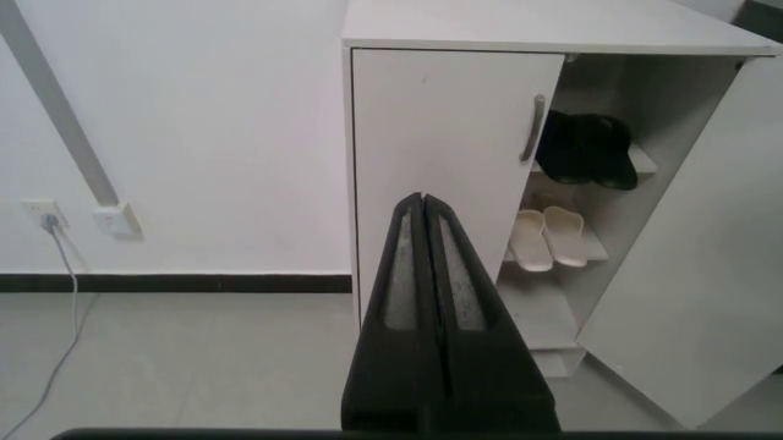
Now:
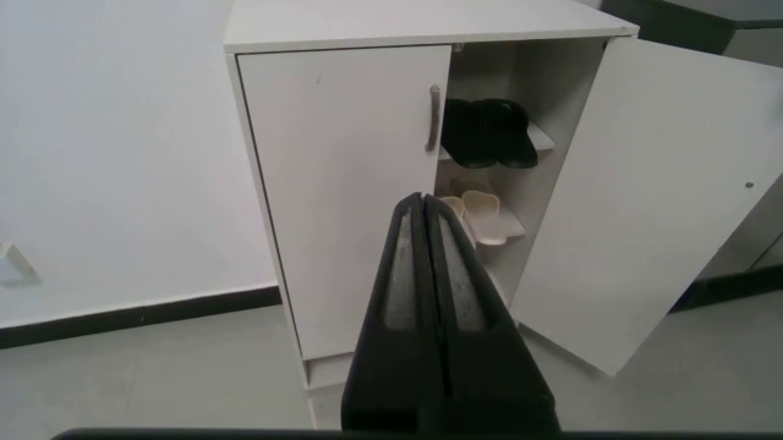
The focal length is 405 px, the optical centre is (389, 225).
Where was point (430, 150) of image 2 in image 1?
[523, 161]
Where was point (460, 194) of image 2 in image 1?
[542, 209]
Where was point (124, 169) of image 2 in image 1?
[226, 146]
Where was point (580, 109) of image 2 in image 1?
[695, 133]
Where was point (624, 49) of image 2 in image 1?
[763, 71]
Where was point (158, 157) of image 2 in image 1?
[257, 138]
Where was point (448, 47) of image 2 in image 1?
[561, 56]
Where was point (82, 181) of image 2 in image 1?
[190, 153]
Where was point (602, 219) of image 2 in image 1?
[704, 255]
